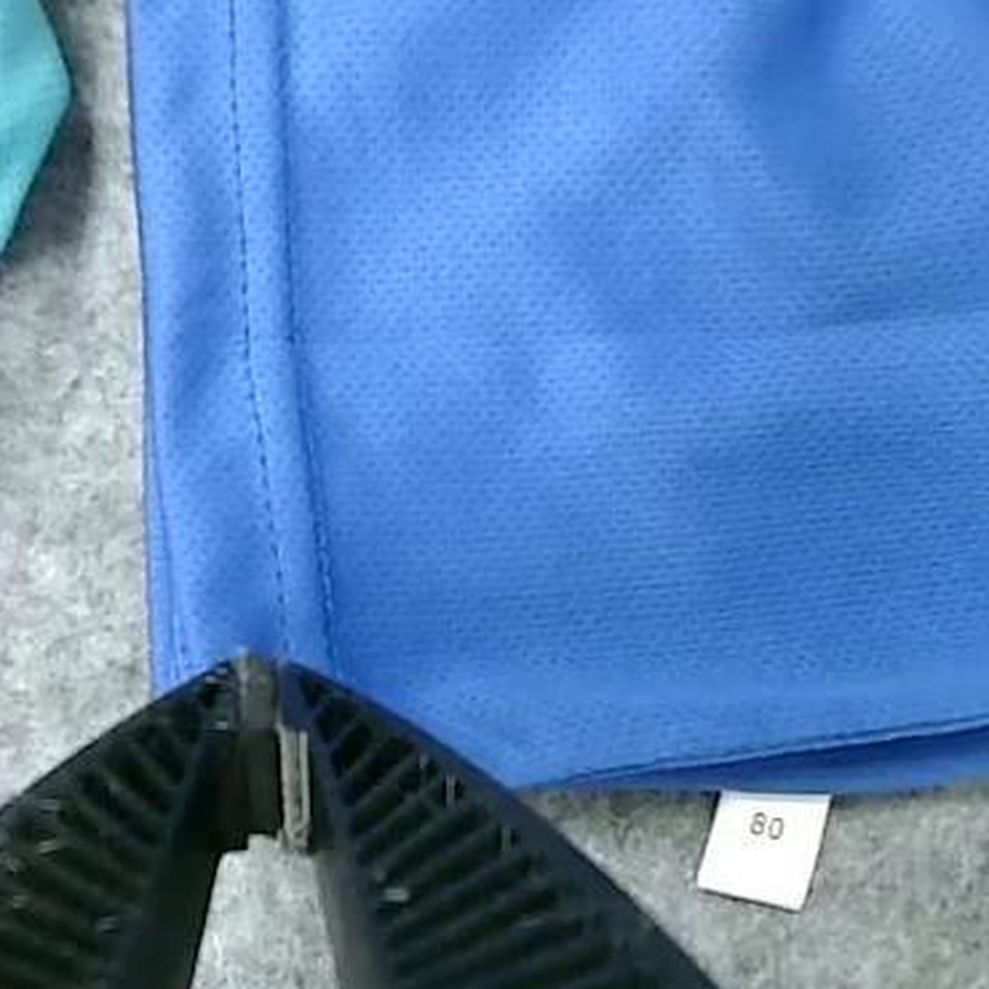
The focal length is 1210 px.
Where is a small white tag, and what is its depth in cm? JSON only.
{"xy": [763, 848], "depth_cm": 15.2}
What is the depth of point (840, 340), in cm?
14.7
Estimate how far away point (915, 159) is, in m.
0.153
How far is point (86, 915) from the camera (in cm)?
9.1
